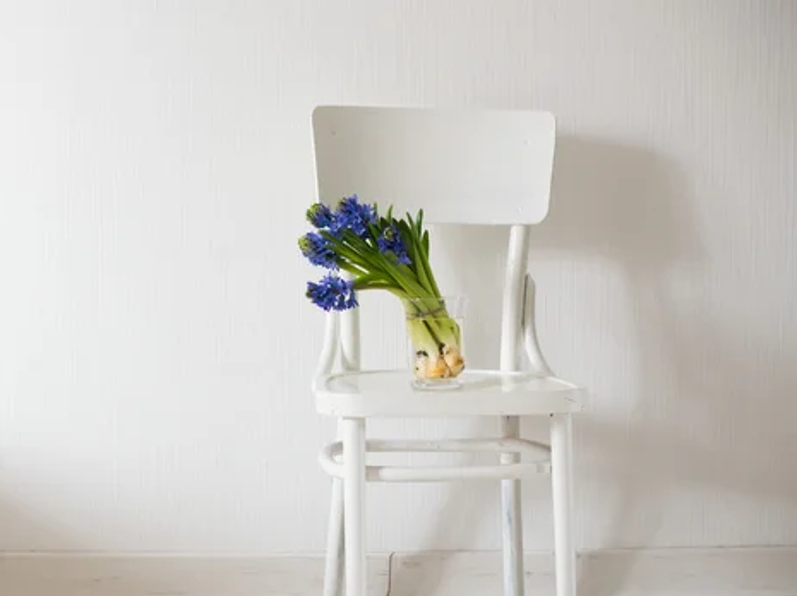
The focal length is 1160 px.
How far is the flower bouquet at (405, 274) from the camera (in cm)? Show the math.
Endpoints: (355, 195), (420, 387)
Actual span ≈ 25.7 cm
Apparent span = √((420 - 355)² + (387 - 195)²) = 203 px
Depth = focal length · actual span / apparent span = 1160 · 25.7 / 203 = 146.9 cm
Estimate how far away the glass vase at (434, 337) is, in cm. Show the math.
Endpoints: (433, 299), (437, 390)
Actual span ≈ 11.6 cm
Apparent span = √((437 - 433)² + (390 - 299)²) = 91 px
Depth = focal length · actual span / apparent span = 1160 · 11.6 / 91 = 147.9 cm
